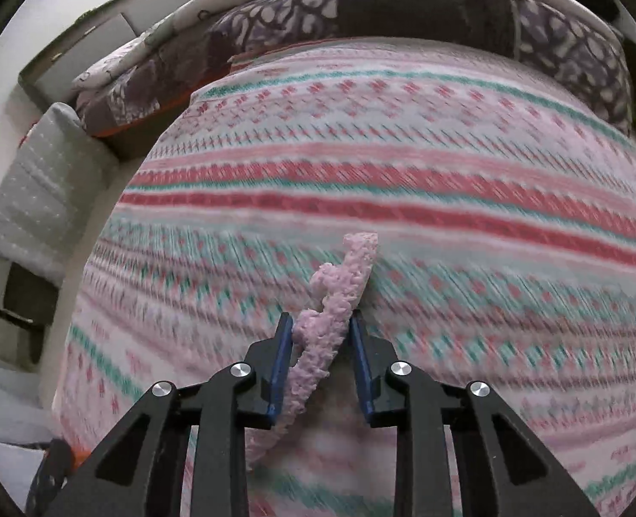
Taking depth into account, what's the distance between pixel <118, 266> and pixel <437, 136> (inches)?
Approximately 11in.
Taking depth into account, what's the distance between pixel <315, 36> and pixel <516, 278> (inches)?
Approximately 16in.
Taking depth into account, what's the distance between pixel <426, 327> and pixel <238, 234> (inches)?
Approximately 5in.
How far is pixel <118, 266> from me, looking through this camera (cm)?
19cm from the camera.
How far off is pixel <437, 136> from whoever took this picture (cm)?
About 15cm.
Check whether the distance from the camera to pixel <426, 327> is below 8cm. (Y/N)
N
